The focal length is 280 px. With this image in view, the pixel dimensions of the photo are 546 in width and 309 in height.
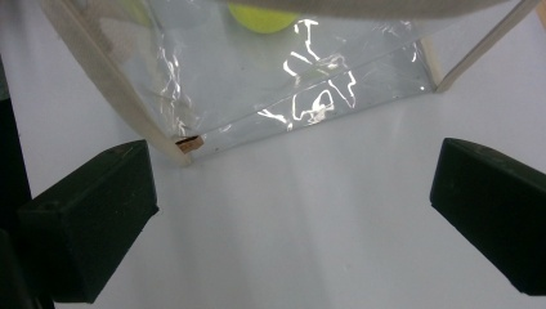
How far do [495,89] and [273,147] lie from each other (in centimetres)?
21.1

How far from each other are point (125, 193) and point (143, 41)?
0.240 m

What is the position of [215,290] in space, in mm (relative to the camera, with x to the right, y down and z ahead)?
(-49, 117, 238)

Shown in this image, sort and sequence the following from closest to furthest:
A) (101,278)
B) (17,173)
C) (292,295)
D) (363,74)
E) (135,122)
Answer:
(101,278) < (135,122) < (292,295) < (363,74) < (17,173)

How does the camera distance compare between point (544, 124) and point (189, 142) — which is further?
point (544, 124)

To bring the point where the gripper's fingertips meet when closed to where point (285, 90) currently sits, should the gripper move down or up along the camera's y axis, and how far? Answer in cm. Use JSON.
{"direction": "up", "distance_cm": 6.5}

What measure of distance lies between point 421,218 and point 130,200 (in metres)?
0.243

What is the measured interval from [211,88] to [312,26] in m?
0.112

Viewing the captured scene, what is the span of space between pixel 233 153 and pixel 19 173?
0.241 m

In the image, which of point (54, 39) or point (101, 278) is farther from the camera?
point (54, 39)

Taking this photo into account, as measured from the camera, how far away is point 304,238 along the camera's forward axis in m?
0.243

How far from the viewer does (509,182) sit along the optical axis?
0.214 feet

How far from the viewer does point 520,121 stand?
0.827 feet

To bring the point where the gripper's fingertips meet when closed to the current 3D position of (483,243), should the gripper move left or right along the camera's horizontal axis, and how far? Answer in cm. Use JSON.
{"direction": "right", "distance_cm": 4.7}

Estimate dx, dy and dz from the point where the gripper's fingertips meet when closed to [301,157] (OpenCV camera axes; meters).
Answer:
(0.017, -0.003, 0.138)

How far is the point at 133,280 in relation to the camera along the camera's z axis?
0.240 m

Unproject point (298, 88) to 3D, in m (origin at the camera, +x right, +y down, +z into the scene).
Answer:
(0.024, -0.061, 0.258)

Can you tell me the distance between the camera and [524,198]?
62 mm

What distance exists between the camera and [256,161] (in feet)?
0.822

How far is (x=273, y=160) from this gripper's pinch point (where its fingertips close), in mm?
138

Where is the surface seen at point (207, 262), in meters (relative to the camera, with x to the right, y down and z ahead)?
(-0.056, 0.093, 0.241)

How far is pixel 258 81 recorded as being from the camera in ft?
0.850

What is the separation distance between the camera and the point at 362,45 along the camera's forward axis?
0.262 m

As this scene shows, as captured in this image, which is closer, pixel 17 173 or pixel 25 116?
pixel 25 116

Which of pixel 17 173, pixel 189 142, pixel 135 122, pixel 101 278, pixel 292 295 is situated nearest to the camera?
pixel 101 278

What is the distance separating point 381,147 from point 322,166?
5.6 cm

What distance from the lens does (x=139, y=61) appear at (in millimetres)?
263
